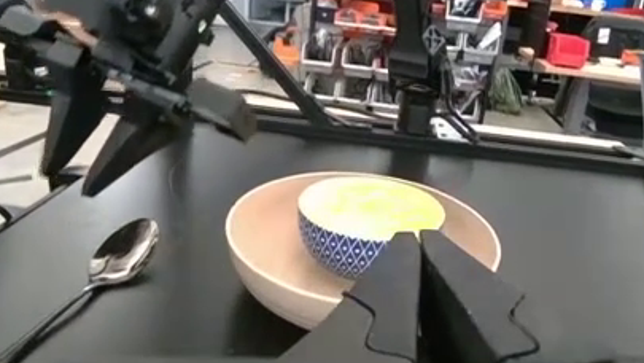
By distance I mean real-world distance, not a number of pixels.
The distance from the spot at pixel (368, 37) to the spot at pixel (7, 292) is 1.954 metres.
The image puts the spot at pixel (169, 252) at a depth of 0.443 metres.
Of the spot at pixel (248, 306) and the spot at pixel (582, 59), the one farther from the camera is the spot at pixel (582, 59).
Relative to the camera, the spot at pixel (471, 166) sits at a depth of 0.691 metres.
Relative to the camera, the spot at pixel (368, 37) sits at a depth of 2.160 metres.
